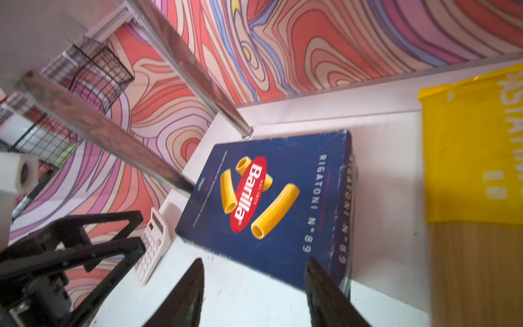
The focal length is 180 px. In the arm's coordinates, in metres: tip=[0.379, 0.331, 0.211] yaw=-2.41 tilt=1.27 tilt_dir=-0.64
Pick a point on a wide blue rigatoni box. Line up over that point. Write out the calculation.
Wide blue rigatoni box: at (269, 210)
Spot straight below the gripper: (297, 289)
Offset right in the image ≈ -0.016 m
Offset up in the image ≈ 0.065 m
Image right, in the arm's axes = (cos(yaw), sin(yaw)) = (cos(-2.41), sin(-2.41)) = (-0.744, -0.668)
Image up, in the arm's axes = (-sin(yaw), cos(yaw)) = (0.668, -0.744)
Move = offset right × image right + offset up × image up = -0.016 × (-0.744, -0.668) + 0.065 × (0.668, -0.744) = (0.055, -0.038) m
Goal = tip + move = (0.379, 0.331) + (0.055, -0.038) = (0.434, 0.293) m
Distance to move = √(0.055² + (-0.038)²) = 0.067 m
Lined up to begin with (within 0.02 m)? 0.067 ≥ 0.02, so no
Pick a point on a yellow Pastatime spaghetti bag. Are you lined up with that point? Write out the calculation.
Yellow Pastatime spaghetti bag: at (465, 130)
Spot straight below the gripper: (297, 289)
Offset right in the image ≈ 0.163 m
Offset up in the image ≈ 0.099 m
Image right, in the arm's axes = (cos(yaw), sin(yaw)) = (cos(-2.41), sin(-2.41)) = (-0.744, -0.668)
Image up, in the arm's axes = (-sin(yaw), cos(yaw)) = (0.668, -0.744)
Move = offset right × image right + offset up × image up = 0.163 × (-0.744, -0.668) + 0.099 × (0.668, -0.744) = (-0.055, -0.183) m
Goal = tip + move = (0.379, 0.331) + (-0.055, -0.183) = (0.324, 0.148) m
Distance to move = √((-0.055)² + (-0.183)²) = 0.191 m
Lined up (within 0.02 m)? 0.191 ≥ 0.02, so no
